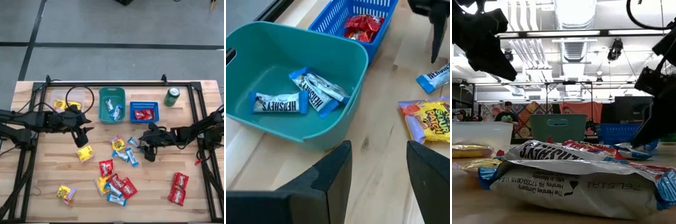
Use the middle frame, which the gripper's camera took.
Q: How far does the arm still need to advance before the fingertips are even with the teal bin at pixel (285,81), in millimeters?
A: 231 millimeters.
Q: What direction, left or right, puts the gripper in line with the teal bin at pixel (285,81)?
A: Left.
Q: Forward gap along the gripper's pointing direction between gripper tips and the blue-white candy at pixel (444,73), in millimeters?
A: 224 millimeters.
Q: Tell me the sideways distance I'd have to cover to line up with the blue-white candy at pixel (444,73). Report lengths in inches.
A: 4.7 inches to the right.
